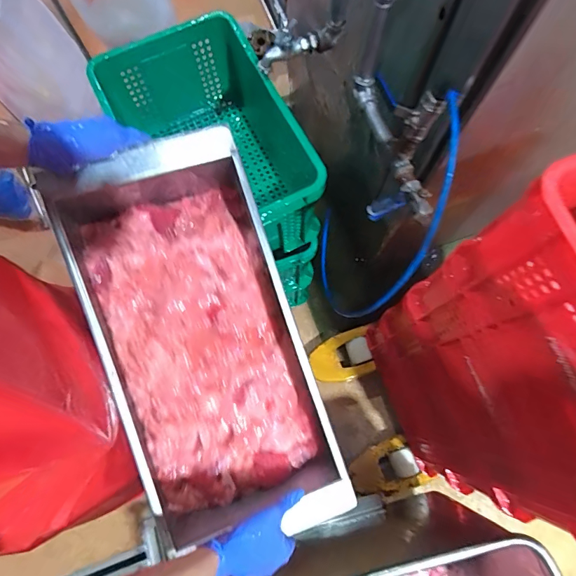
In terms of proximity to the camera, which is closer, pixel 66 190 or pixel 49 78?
pixel 66 190

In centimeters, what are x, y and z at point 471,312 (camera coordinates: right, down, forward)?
(31.6, 4.2, 69.5)

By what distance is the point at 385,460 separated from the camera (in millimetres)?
1298

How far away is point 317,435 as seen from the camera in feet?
2.144

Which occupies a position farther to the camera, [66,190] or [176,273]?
[176,273]

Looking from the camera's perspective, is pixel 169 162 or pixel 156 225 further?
pixel 156 225

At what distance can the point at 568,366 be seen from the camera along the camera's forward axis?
53.8 cm

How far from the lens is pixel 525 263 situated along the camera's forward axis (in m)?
0.539

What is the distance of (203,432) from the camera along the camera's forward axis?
2.063 feet

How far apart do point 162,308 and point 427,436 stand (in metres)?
0.810

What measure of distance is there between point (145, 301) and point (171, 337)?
2.80 inches

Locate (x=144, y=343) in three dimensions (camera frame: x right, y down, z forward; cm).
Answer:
(-22.0, 8.5, 61.9)

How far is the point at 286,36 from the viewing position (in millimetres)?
685

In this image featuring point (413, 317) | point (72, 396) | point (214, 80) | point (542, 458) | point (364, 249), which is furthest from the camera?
point (364, 249)

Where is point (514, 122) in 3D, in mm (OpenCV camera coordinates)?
(422, -307, 754)

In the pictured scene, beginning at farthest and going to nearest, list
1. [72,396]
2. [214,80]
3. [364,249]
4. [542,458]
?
1. [364,249]
2. [214,80]
3. [542,458]
4. [72,396]

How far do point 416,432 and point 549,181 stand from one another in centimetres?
90.3

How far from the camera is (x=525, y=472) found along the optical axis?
26.77 inches

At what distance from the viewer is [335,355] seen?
139.2 cm

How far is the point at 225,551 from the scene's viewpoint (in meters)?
0.473

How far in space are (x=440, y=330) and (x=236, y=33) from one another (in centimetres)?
82.9

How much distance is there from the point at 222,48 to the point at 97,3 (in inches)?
16.61

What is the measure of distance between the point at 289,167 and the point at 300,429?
0.693 metres
